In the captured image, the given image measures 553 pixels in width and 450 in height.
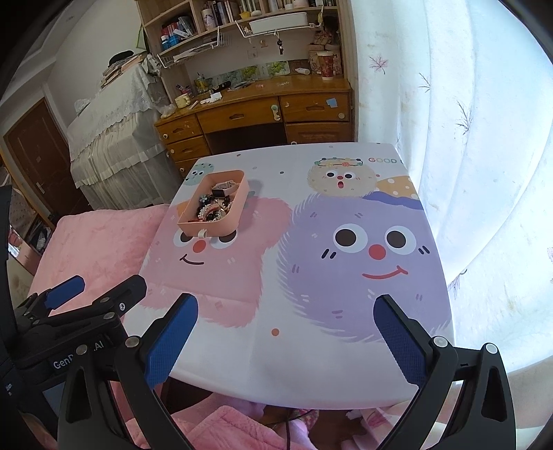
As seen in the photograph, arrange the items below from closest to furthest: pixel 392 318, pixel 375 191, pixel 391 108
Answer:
pixel 392 318
pixel 375 191
pixel 391 108

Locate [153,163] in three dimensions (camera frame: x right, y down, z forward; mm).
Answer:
(-948, -534, 1229)

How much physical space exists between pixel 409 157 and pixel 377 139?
0.748 feet

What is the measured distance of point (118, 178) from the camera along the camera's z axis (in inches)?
51.34

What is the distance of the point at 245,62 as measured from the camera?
1114 mm

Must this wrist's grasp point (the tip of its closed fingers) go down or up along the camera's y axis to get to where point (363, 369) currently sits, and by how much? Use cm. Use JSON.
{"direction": "down", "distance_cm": 15.9}

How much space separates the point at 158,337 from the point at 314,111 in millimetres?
1090

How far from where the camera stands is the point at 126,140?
1.04m

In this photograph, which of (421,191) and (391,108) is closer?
(421,191)

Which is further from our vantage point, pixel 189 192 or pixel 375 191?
pixel 189 192

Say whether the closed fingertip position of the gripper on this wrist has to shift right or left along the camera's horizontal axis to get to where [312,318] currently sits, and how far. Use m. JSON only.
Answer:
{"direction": "right", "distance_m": 0.041}

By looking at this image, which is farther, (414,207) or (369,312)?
(414,207)

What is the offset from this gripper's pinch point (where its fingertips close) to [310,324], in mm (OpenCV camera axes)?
(38, 99, 187)

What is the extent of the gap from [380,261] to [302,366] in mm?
224

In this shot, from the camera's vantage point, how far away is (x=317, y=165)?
0.55 m

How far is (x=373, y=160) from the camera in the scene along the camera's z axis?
1.730ft

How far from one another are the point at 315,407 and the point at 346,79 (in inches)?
52.41

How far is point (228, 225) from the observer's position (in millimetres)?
436

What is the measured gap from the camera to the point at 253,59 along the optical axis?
108.8cm

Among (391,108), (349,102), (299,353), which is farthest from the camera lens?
(349,102)

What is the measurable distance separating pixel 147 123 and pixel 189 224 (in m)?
1.24

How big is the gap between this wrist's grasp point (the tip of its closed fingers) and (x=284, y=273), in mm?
249

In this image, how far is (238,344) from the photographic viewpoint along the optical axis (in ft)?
1.03

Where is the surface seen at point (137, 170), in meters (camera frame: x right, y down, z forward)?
(-1.129, -0.510, 1.260)

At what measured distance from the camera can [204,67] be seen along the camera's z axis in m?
1.14

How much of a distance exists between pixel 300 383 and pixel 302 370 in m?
0.02

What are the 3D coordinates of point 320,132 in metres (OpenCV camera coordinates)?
(0.179, -0.553, 1.000)
